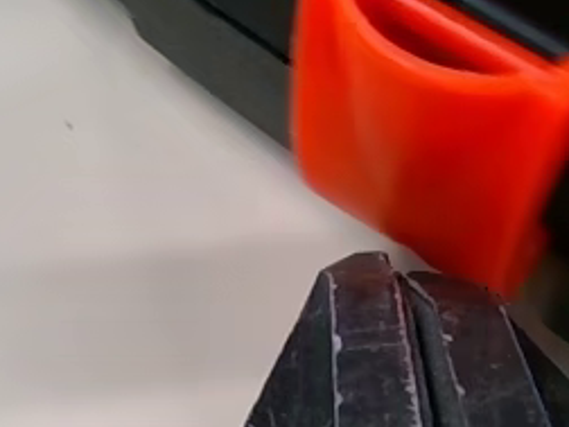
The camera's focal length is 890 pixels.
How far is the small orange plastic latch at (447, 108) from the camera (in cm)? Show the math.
Actual size ≈ 2.8 cm
Edge pixels: (294, 29), (563, 168)
Size in the image = √((563 - 294)² + (168 - 29)²) = 303 px
Depth = focal length × actual size / size in the image = 890 × 2.8 / 303 = 8.2 cm
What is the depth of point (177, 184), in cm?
13.7
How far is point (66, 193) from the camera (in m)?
0.137
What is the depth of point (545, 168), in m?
0.078
